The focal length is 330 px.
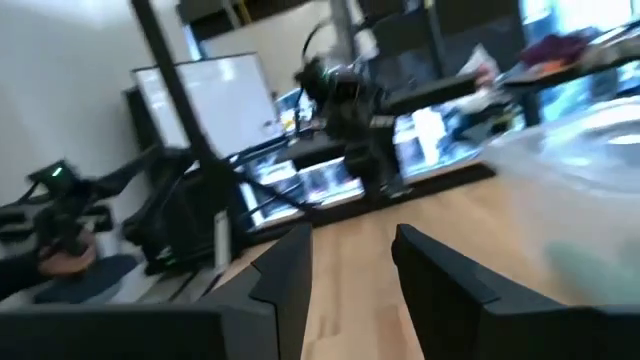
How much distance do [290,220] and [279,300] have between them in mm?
773

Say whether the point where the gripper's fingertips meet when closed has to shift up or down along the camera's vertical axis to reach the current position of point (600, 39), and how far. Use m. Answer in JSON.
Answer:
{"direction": "up", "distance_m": 0.869}

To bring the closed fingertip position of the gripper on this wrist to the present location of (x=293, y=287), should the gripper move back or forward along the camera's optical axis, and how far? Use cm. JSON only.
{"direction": "back", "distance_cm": 3.7}

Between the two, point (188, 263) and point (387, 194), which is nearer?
point (387, 194)

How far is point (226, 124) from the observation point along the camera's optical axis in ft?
10.102

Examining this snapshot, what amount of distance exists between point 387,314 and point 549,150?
253mm

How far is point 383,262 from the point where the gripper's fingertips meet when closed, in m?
0.434

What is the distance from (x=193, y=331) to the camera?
3.6 centimetres

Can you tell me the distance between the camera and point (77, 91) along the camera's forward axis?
108.22 inches

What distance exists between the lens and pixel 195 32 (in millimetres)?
3172

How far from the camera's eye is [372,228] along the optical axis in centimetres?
66.2

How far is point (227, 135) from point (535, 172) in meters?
3.050

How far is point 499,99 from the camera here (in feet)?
8.695

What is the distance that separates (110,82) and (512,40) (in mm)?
3902

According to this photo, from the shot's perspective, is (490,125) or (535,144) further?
(490,125)

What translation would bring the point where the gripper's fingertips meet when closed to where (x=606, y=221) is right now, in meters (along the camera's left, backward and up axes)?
(-0.209, -0.142, -0.013)

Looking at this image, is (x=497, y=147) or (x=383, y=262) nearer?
(x=497, y=147)

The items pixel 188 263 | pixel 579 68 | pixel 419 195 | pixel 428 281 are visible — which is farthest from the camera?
pixel 579 68

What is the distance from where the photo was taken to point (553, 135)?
348 mm

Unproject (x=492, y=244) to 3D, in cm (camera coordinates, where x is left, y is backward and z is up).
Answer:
(-24.1, -46.6, -9.0)

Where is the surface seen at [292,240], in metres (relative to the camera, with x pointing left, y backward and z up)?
(0.009, -0.092, -0.017)

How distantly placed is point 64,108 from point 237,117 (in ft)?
4.565

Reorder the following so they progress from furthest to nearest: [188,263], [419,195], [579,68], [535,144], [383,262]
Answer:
[579,68]
[188,263]
[419,195]
[383,262]
[535,144]

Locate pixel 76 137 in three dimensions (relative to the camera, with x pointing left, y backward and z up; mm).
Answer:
(2084, -2681, 371)

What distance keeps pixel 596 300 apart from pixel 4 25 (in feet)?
11.777

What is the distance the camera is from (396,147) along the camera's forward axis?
0.803 m

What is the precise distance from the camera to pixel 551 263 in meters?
0.388
